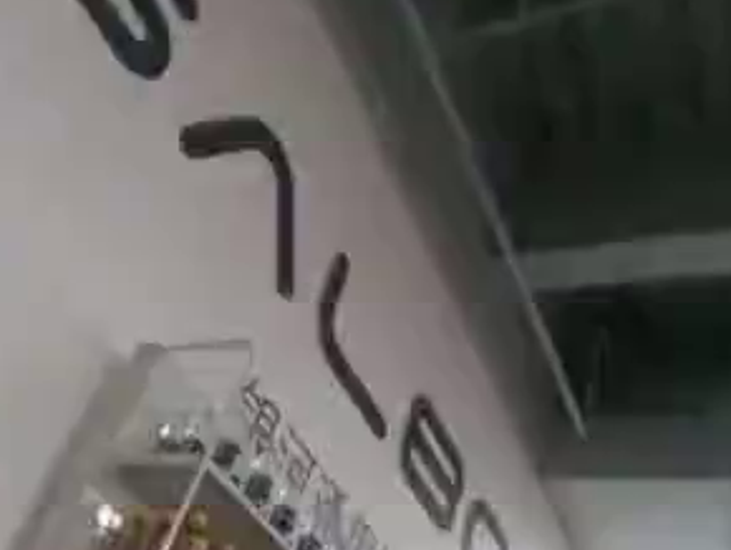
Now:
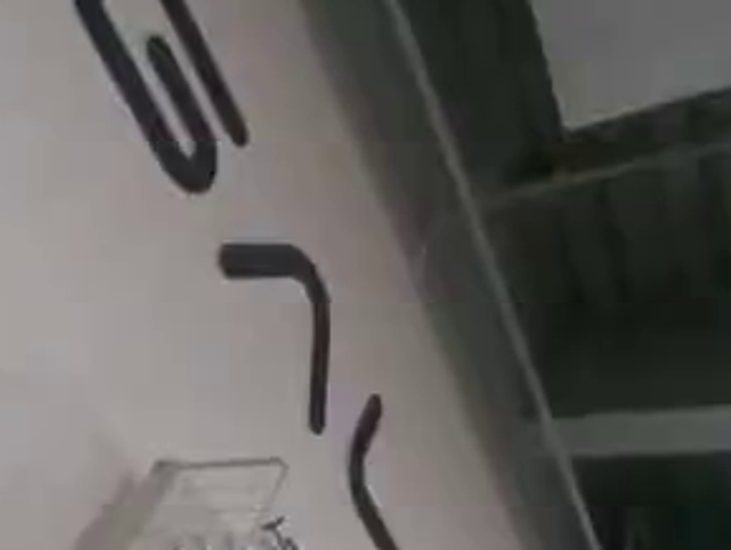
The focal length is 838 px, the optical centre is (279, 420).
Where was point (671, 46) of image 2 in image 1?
out of view
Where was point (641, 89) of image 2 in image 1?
out of view
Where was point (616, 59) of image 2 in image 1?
out of view
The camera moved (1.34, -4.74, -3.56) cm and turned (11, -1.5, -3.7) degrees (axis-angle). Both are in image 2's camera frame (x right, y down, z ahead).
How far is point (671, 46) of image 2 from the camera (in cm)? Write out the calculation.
Same point in image 1: out of view, so can't triangulate
Depth ≈ 218.2 cm
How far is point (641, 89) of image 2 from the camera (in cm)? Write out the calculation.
Same point in image 1: out of view, so can't triangulate
Depth ≈ 228.5 cm
